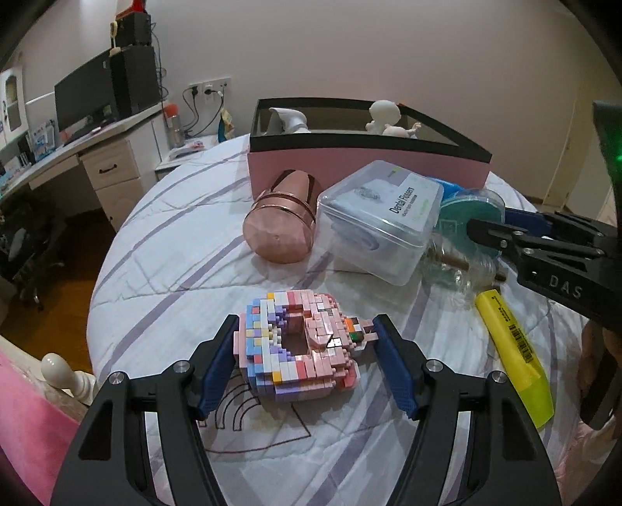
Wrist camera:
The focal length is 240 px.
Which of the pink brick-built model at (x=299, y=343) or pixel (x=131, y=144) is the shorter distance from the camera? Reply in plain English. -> Looking at the pink brick-built model at (x=299, y=343) and pixel (x=131, y=144), what sits nearer the lens is the pink brick-built model at (x=299, y=343).
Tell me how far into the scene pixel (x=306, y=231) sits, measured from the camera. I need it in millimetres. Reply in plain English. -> Measured from the camera, pixel (x=306, y=231) is 141mm away.
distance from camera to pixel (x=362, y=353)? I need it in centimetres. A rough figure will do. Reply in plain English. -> The depth of pixel (x=362, y=353) is 11cm.
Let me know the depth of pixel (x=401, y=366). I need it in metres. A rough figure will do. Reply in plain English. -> Along the camera's viewing axis, pixel (x=401, y=366) is 0.07m out.
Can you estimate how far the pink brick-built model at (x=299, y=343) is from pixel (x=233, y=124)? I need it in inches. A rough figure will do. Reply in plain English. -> Straight-line distance, pixel (x=233, y=124) to the pink brick-built model at (x=299, y=343): 56in.
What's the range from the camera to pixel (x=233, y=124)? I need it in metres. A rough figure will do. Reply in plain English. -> Relative to the camera, pixel (x=233, y=124) sits at a depth of 1.20m.
